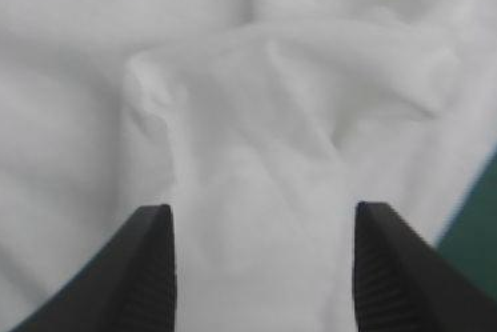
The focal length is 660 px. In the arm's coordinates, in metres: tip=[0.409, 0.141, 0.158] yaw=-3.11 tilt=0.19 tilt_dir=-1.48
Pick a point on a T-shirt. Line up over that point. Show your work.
T-shirt: pixel (264, 96)
Spot straight below the gripper: (256, 140)
Error right in the image: about 0.002 m
Error up in the image: about 0.014 m
Image right, in the arm's axes = (cos(yaw), sin(yaw)) = (cos(-3.11), sin(-3.11)) = (-1.000, -0.032)
Image up, in the arm's axes = (-sin(yaw), cos(yaw)) = (0.032, -1.000)
Move = error right * image right + error up * image up = 0.002 * (-1.000, -0.032) + 0.014 * (0.032, -1.000) = (-0.002, -0.014) m
Target = tip + move = (0.409, 0.141) + (-0.002, -0.014) = (0.407, 0.127) m
Length of the move = sqrt((-0.002)^2 + (-0.014)^2) = 0.014 m
Lined up to begin with (within 0.02 m)? 0.014 < 0.02, so yes
